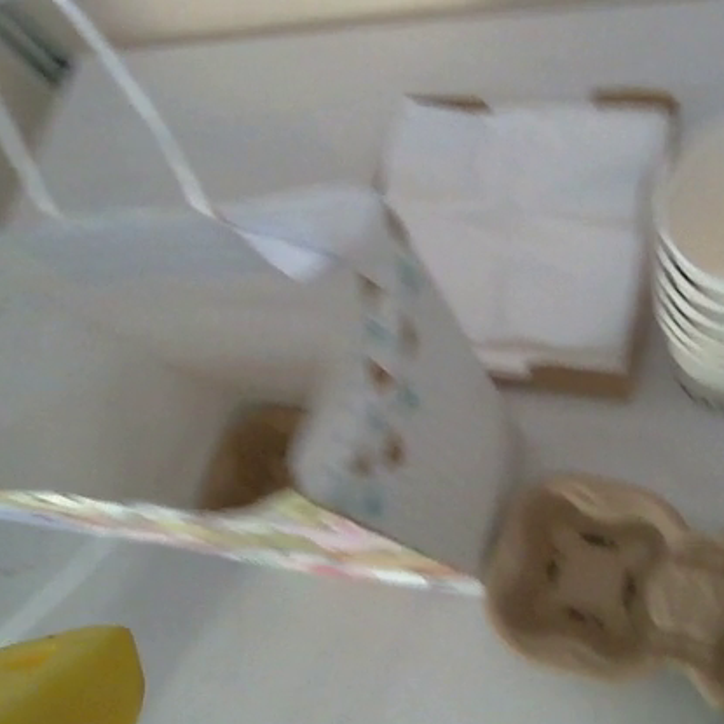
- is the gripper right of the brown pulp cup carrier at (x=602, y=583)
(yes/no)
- no
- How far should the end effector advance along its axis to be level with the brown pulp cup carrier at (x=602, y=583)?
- 24.5 cm
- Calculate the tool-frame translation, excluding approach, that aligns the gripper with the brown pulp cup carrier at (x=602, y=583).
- 8.3 cm right, then 19.3 cm down
